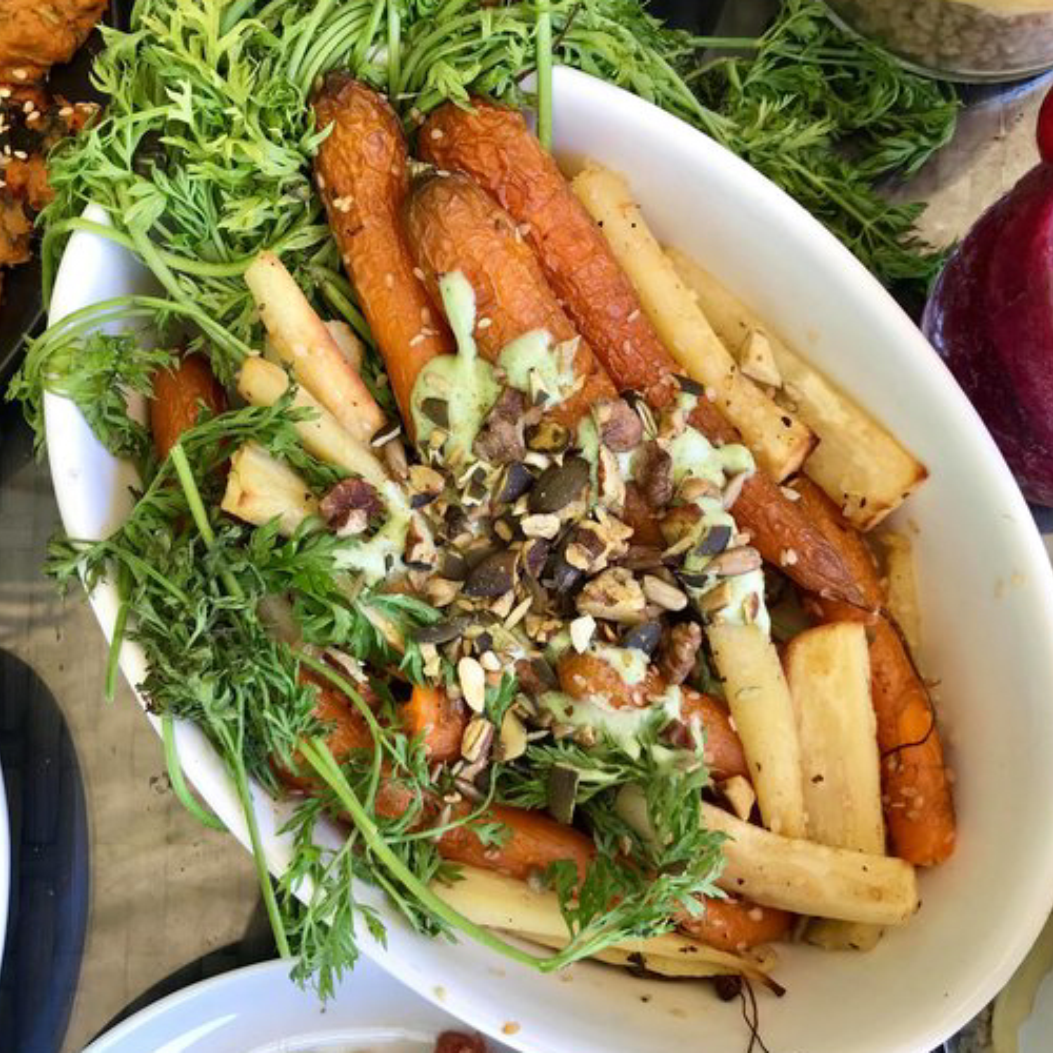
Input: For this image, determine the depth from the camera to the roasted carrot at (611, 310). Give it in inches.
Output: Around 17.1 inches
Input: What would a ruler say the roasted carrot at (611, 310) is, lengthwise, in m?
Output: Around 0.153 metres
